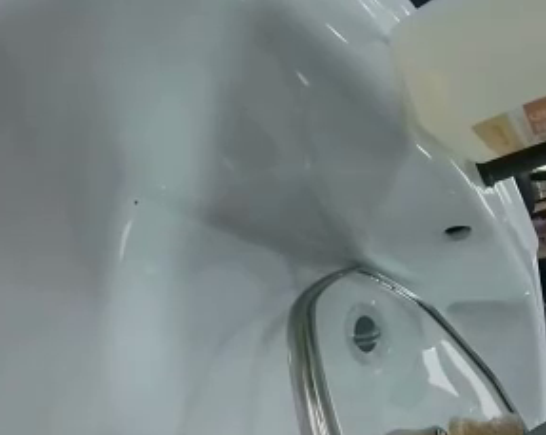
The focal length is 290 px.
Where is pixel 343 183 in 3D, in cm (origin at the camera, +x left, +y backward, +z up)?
(-4.1, -17.3, 2.1)

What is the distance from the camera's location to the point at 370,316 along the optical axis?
23.6 centimetres

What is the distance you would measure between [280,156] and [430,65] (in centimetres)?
8.5

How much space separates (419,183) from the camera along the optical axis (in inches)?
6.48

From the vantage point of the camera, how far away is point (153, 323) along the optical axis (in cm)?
13.4

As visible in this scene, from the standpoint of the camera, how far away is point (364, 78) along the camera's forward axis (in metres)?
0.126

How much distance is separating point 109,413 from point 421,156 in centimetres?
19.7

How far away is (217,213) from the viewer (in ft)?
0.594

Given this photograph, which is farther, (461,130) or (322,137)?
(322,137)

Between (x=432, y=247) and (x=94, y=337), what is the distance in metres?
0.232

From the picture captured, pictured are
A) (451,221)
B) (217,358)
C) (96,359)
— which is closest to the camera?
(96,359)

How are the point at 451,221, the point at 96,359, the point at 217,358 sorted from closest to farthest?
the point at 96,359 → the point at 217,358 → the point at 451,221

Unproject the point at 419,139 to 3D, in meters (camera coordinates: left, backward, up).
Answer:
(-0.073, -0.143, 0.045)

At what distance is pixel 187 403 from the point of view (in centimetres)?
12.5

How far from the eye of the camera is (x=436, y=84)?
11.6 cm

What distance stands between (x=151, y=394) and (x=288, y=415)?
0.088 meters

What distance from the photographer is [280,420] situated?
0.149 m

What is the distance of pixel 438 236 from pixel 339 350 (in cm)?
12.1

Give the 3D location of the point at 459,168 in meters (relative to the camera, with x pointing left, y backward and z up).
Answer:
(-0.110, -0.159, 0.037)

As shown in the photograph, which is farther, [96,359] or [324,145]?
[324,145]

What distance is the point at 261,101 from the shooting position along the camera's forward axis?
13.7 centimetres

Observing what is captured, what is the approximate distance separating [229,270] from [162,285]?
42 millimetres

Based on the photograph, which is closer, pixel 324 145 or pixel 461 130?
pixel 461 130
